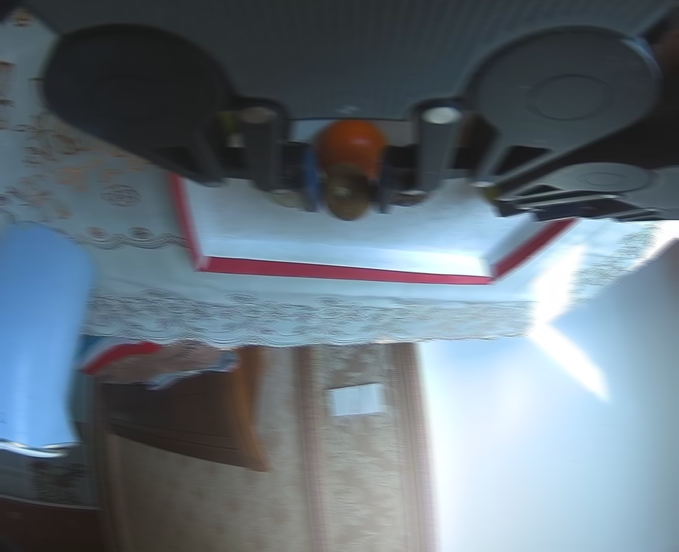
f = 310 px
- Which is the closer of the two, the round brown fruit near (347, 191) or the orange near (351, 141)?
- The round brown fruit.
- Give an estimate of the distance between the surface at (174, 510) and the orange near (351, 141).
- About 201.2 centimeters.
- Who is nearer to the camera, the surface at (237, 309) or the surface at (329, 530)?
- The surface at (237, 309).
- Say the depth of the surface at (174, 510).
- About 124.7 centimeters.
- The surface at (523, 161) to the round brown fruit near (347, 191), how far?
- About 7.8 centimeters.
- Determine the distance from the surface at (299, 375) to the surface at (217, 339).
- About 62.9 centimeters.
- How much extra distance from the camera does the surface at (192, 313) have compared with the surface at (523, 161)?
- About 37.2 centimeters.
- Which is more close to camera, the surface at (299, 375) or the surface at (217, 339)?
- The surface at (217, 339).
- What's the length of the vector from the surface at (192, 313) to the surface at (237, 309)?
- About 7.8 centimeters.
